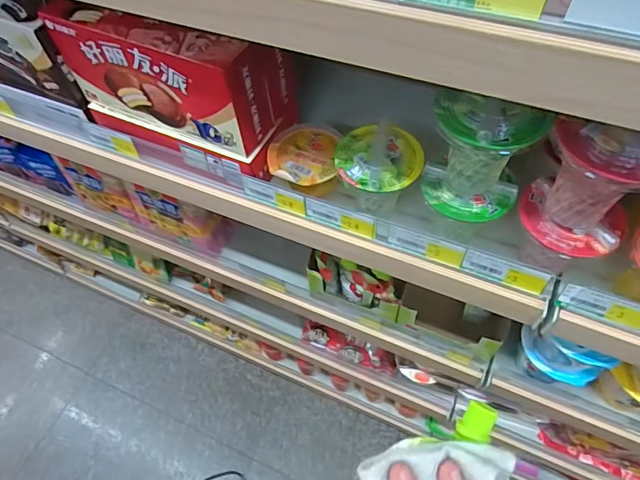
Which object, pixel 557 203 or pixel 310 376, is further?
pixel 310 376

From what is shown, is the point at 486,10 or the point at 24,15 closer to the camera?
the point at 486,10

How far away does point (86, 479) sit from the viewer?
1254mm

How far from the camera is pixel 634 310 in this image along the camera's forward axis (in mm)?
417

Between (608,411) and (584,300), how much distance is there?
290 mm

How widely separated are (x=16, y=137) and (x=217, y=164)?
1.528ft

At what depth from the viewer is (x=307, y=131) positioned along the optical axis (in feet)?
1.730

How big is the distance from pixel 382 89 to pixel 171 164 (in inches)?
11.52

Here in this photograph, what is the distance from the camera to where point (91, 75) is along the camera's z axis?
521 millimetres

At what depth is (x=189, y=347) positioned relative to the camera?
1449mm

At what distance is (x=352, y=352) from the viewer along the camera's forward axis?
92.8cm

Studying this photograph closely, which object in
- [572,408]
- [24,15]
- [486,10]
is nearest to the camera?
[486,10]

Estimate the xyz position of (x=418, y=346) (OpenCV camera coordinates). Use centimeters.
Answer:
(14.8, 16.2, 69.1)

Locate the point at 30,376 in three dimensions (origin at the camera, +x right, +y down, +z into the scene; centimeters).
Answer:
(-88.9, 42.0, 139.2)

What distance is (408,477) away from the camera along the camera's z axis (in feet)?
0.760

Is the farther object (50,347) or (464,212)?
(50,347)

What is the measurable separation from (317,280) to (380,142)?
275mm

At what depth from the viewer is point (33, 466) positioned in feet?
4.138

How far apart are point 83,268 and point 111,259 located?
34.6cm

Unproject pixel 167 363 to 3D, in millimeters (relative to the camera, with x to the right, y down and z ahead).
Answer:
(-475, 385, 1417)

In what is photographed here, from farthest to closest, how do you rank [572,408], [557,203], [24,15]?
1. [572,408]
2. [24,15]
3. [557,203]

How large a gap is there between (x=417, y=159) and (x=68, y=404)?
136.6 centimetres

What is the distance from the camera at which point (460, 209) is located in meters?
0.427
